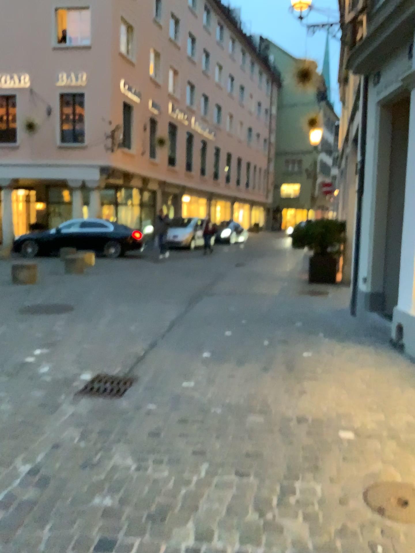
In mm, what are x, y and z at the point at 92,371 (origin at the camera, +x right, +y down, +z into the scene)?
(-997, 888, 4078)

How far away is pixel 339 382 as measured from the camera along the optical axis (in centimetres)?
380

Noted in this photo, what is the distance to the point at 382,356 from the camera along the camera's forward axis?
14.9 ft

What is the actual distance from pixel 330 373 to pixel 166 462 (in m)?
1.97

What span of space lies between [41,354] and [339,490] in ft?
10.4

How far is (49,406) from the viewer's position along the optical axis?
3.29m

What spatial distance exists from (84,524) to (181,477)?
56 centimetres

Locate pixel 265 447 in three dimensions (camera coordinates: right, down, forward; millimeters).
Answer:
(344, 1028, 2703)

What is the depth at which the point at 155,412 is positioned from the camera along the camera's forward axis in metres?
3.22

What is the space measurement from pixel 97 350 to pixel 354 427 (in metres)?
2.71

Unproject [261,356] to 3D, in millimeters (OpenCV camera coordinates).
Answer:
(538, 843, 4555)

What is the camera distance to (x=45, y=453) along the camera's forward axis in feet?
8.60

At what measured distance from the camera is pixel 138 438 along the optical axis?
2.83 metres

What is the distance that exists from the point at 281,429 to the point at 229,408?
47 centimetres

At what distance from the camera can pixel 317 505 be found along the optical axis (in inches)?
83.7

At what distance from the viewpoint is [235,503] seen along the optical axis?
2.13 m

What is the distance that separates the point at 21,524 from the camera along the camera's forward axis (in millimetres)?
1992
